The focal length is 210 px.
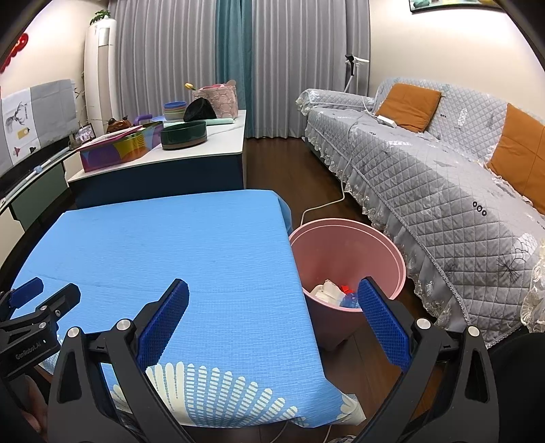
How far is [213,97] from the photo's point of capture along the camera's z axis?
2.746 ft

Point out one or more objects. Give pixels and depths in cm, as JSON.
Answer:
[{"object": "pink bin", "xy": [347, 259], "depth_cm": 50.4}, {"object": "grey sofa", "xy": [442, 191], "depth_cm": 42.0}, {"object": "trash", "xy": [335, 293], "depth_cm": 46.7}]

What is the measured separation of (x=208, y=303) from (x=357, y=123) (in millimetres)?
1091

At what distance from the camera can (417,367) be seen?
4.1cm

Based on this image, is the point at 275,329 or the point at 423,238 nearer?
the point at 275,329

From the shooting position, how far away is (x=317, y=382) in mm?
175

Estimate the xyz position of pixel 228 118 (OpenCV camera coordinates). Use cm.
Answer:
(-19.7, -46.5, 83.3)

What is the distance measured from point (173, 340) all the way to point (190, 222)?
25.1 centimetres

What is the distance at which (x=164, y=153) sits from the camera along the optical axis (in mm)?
493

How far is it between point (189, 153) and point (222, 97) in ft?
1.85

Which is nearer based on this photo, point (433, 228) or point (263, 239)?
point (263, 239)

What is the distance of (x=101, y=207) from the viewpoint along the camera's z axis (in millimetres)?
465

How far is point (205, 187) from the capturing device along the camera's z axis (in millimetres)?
504

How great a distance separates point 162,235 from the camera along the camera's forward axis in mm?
373

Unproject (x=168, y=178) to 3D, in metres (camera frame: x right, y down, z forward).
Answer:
(-0.262, -0.113, 0.474)

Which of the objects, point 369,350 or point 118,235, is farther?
point 369,350

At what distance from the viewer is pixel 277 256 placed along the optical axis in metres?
0.33

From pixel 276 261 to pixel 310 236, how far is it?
0.17 metres
